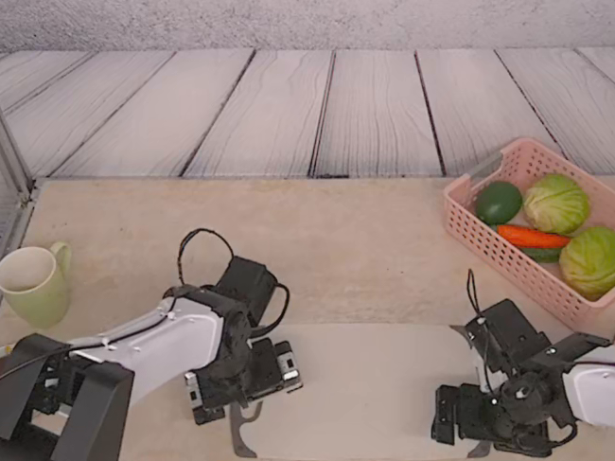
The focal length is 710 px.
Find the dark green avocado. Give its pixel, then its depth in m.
(498, 203), 1.150 m
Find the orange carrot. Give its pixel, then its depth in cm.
(525, 238), 112.2 cm
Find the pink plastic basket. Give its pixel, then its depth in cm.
(525, 160), 120.1 cm
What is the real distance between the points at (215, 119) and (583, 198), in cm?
60.5
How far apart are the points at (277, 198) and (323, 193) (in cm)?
7.8
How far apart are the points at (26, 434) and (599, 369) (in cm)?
47.2
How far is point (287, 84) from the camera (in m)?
1.127
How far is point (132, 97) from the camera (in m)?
1.145
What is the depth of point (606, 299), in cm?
97.6
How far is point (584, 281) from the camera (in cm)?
103.3
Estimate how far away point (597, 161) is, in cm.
125.1
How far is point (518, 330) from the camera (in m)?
0.750
